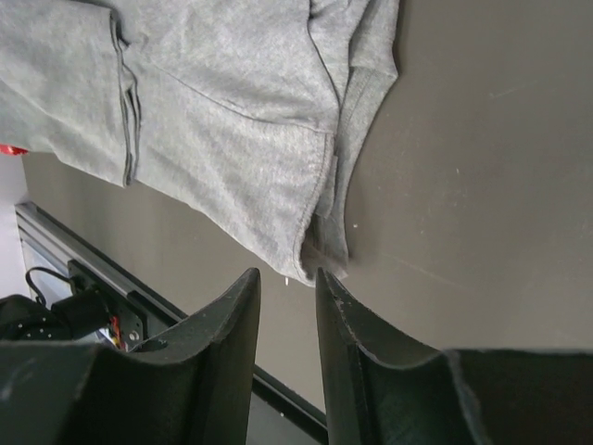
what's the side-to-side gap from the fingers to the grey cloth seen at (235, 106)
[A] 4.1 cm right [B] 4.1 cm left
[B] 4.1 cm left
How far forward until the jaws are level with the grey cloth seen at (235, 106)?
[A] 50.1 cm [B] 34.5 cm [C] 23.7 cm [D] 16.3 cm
[D] 16.3 cm
